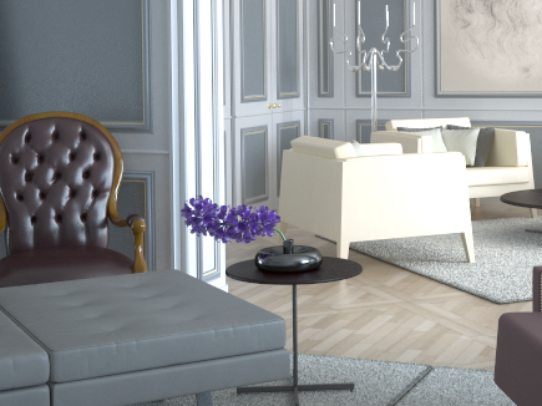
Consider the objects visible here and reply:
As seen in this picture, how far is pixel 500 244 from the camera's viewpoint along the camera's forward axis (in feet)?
19.5

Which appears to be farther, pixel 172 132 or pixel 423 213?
pixel 423 213

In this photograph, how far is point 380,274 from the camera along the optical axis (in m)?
5.26

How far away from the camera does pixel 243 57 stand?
23.1ft

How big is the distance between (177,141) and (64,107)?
0.53 m

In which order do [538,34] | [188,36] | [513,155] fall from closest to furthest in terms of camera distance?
[188,36] → [513,155] → [538,34]

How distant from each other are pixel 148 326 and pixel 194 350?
141 millimetres

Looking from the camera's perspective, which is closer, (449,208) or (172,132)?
(172,132)

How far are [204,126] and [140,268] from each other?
757 mm

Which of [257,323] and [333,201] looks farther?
[333,201]

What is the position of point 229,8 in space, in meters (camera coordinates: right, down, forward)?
(-0.26, -1.22, 6.87)

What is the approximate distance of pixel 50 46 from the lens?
456cm

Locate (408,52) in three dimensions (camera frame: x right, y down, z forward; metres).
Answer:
(0.96, -1.05, 7.68)

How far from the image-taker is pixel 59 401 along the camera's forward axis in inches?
103

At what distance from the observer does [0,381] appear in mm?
2559

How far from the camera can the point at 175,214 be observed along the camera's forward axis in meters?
4.41

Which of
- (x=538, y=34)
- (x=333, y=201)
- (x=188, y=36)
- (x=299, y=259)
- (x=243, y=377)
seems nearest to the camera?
(x=243, y=377)

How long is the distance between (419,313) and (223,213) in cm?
139

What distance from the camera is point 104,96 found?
4.49 m

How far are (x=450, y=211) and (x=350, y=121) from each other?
104 inches

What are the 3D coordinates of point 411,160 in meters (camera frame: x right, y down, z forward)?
(0.68, -0.20, 5.29)

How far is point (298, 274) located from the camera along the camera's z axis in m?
3.28

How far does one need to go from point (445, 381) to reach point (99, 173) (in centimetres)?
161
